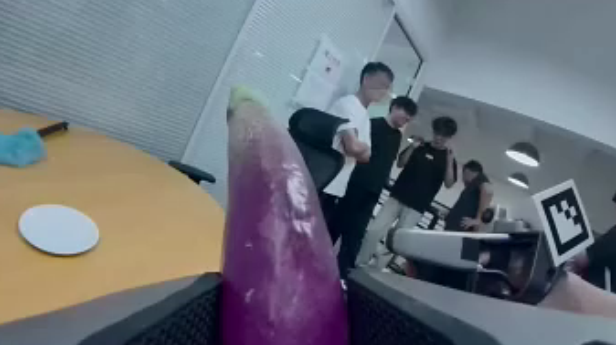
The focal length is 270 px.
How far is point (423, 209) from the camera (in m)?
2.440
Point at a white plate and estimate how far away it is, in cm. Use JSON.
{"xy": [59, 230], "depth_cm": 43.5}
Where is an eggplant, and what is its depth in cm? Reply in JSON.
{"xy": [284, 305], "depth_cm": 9.4}
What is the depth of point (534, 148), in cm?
280.7
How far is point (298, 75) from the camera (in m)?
1.727
